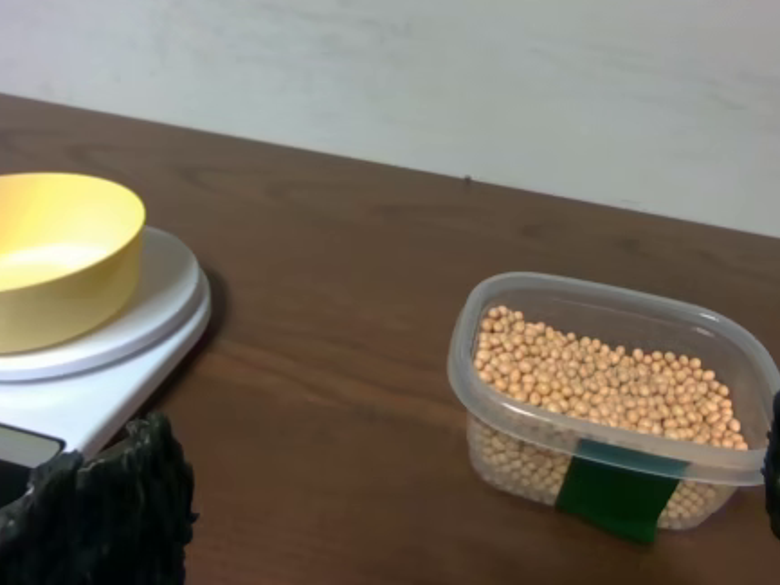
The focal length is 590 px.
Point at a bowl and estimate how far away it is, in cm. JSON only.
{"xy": [17, 245], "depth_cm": 32.9}
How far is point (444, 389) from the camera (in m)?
0.35
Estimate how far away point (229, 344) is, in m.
0.36
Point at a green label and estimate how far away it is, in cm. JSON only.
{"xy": [616, 495], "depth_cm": 26.3}
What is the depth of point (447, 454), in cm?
30.8
